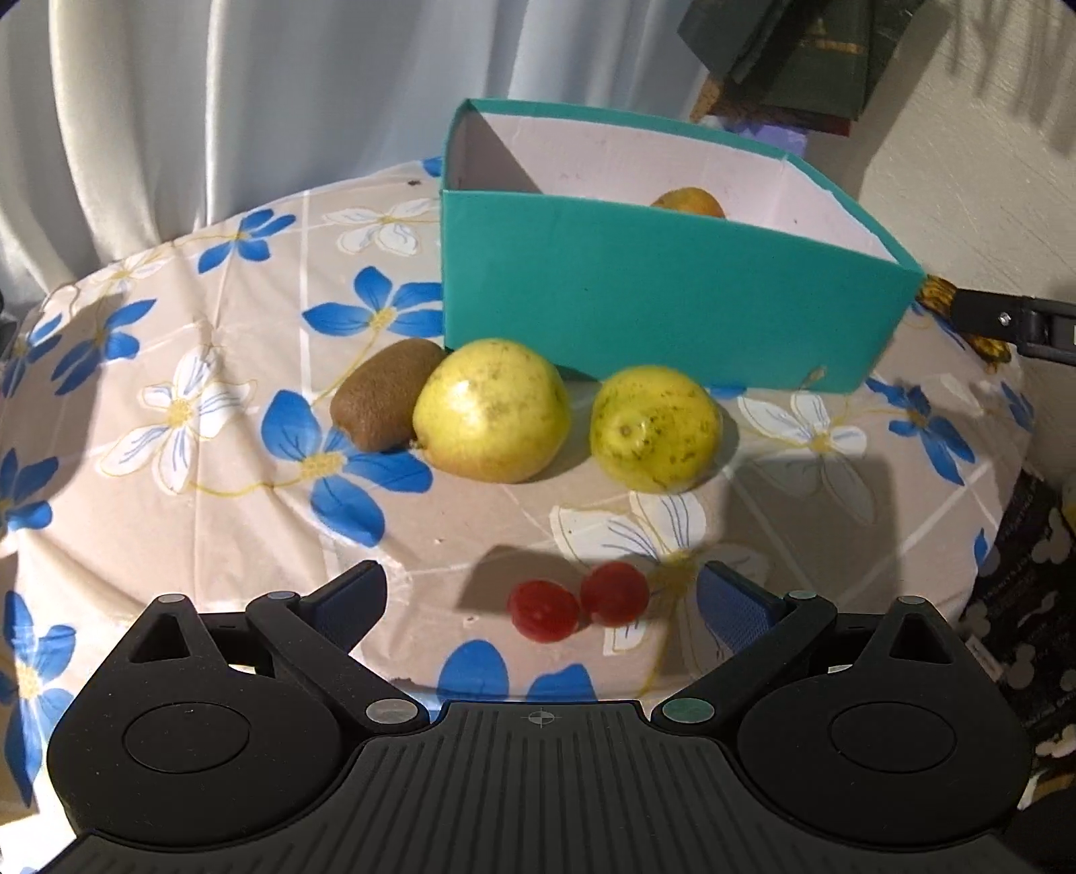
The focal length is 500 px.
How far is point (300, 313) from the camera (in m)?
0.303
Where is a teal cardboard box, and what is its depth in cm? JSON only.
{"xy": [786, 292], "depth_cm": 23.8}
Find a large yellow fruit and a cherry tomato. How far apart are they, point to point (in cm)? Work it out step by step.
Large yellow fruit: pixel (491, 411), depth ≈ 19.8 cm
Cherry tomato: pixel (543, 611), depth ≈ 17.8 cm
Gap across the image ≈ 7.7 cm
Depth gap = 19.8 − 17.8 = 2.0 cm
Straight-line distance = √(gap across the image² + depth gap²) = √(7.7² + 2.0²) = 8.0 cm
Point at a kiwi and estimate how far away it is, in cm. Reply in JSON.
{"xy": [371, 408], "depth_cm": 21.7}
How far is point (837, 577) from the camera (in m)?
0.219
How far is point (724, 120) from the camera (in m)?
0.484
